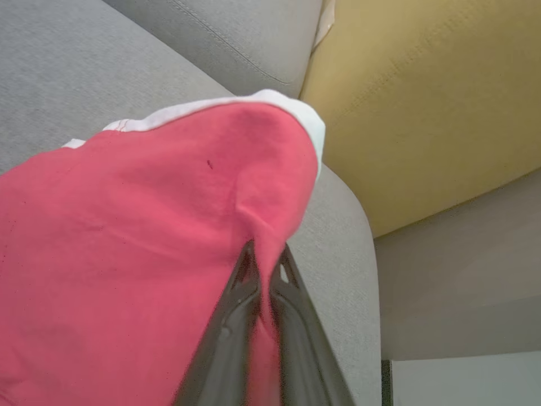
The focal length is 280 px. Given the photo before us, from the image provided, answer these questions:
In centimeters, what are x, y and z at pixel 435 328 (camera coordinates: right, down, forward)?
(30.9, 23.5, 50.5)

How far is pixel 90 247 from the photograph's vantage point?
0.429 ft

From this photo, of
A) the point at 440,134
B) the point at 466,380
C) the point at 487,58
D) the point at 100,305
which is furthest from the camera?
the point at 466,380

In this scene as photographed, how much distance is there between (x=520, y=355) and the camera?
0.510 meters

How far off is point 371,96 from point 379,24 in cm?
15.5

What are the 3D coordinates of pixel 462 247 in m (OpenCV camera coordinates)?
(0.337, 0.078, 0.487)

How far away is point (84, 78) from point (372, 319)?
0.364m

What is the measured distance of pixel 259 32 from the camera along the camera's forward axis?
50.6 cm

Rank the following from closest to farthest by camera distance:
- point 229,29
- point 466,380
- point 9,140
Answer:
point 9,140 < point 229,29 < point 466,380

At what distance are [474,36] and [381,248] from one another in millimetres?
419

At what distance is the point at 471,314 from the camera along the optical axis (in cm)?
44.4

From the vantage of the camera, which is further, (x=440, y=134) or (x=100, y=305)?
(x=440, y=134)

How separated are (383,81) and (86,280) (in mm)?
414

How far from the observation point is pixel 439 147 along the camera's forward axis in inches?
16.51

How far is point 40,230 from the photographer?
0.133m

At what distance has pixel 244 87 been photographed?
475mm

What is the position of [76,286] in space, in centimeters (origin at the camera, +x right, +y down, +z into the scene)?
(-9.4, 4.0, 12.7)

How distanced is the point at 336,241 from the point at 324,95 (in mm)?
292

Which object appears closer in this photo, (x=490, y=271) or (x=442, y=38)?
(x=442, y=38)

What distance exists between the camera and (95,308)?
126 millimetres

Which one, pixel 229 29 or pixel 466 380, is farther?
pixel 466 380

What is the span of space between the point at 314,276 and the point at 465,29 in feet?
1.095

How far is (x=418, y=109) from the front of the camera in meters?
0.389
